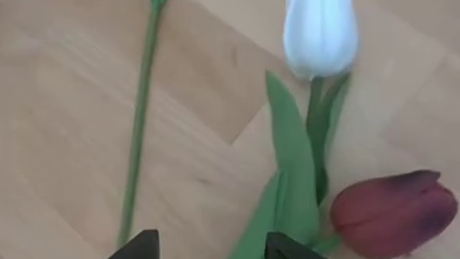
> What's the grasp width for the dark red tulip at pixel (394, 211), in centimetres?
It measures about 3.1 centimetres.
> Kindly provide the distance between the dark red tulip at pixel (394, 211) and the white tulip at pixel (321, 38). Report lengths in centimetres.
roughly 7.7 centimetres
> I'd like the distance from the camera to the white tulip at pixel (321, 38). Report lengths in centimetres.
It's 17.0 centimetres away.
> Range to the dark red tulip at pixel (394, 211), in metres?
The depth is 0.157 metres.
